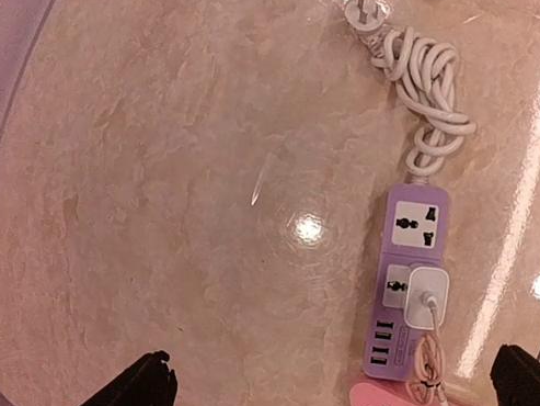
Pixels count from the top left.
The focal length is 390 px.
the purple power strip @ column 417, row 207 left/right of gripper: right
sensor-to-purple power strip distance (inches): 12
